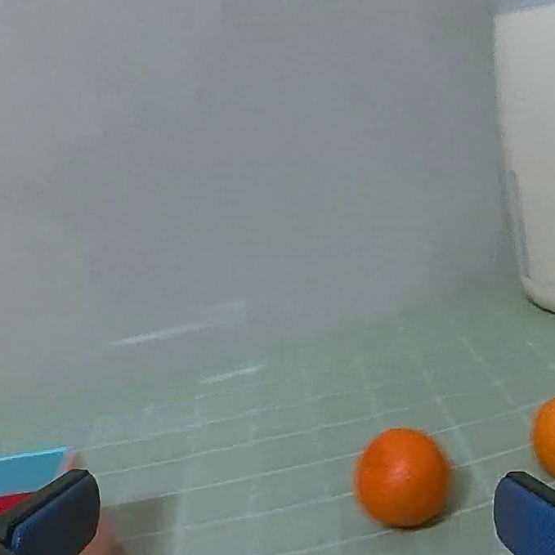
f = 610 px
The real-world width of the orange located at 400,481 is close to 39 mm.
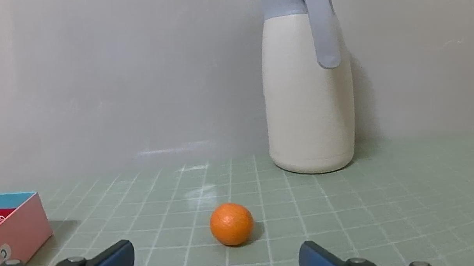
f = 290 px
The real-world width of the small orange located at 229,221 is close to 37 mm.
